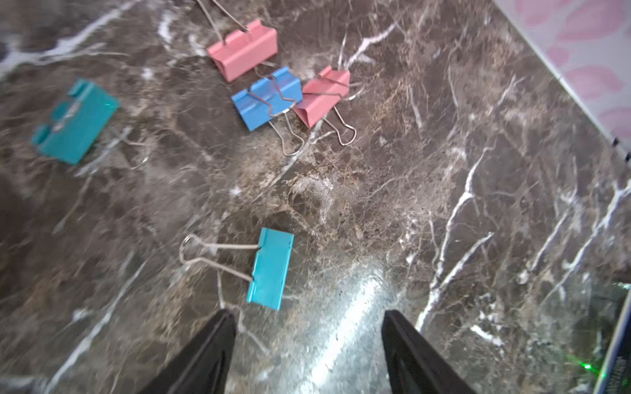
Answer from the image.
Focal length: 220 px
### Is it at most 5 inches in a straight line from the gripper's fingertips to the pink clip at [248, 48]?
no

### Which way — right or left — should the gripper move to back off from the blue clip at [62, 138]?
right

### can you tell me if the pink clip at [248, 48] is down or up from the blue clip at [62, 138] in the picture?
up

